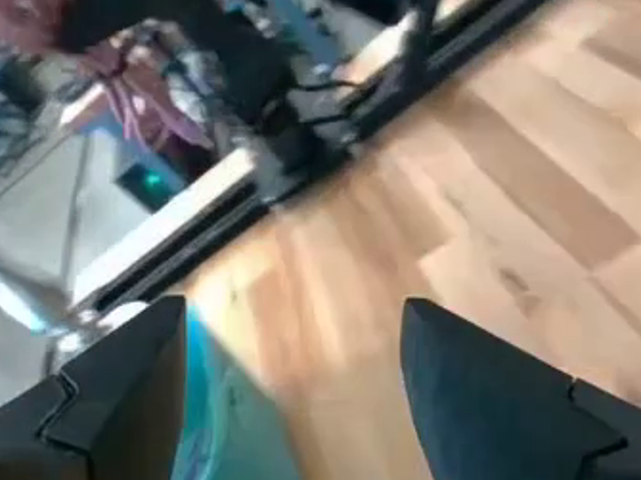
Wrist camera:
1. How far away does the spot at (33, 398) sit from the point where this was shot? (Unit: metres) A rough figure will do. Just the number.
0.07
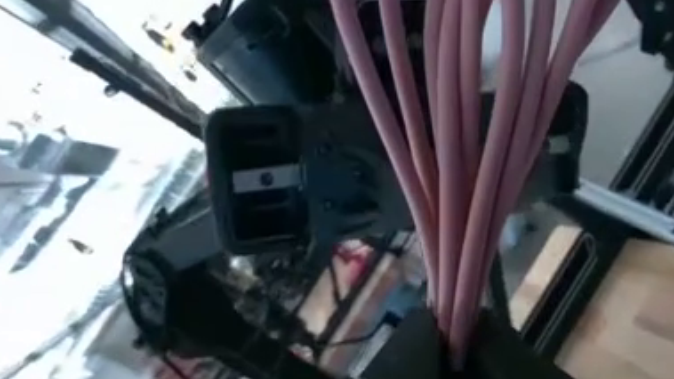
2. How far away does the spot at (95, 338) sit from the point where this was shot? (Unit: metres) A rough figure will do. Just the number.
5.08
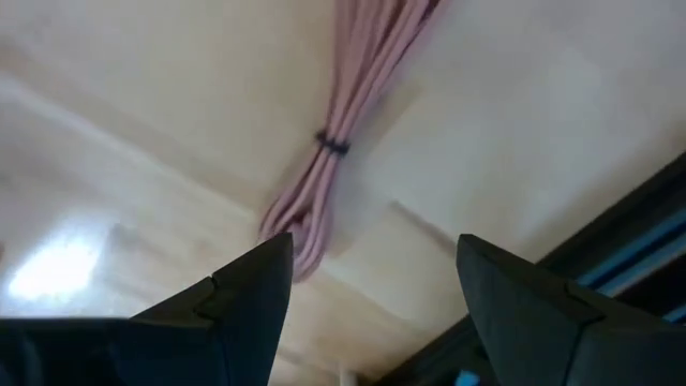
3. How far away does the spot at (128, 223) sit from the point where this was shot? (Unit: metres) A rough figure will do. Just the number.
0.18
